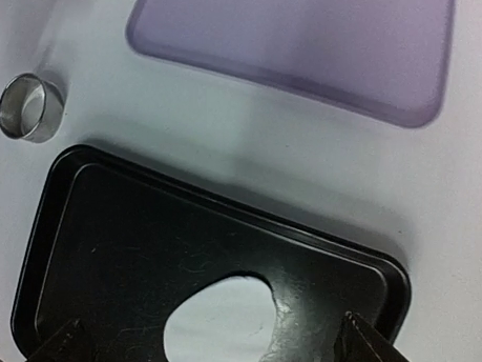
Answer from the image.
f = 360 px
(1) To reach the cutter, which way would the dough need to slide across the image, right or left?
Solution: Left.
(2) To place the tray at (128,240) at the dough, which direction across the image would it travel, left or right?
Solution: Right.
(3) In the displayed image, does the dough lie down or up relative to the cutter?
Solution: Down.
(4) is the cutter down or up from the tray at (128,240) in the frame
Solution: Up.
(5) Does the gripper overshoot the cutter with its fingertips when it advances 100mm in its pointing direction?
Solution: No.
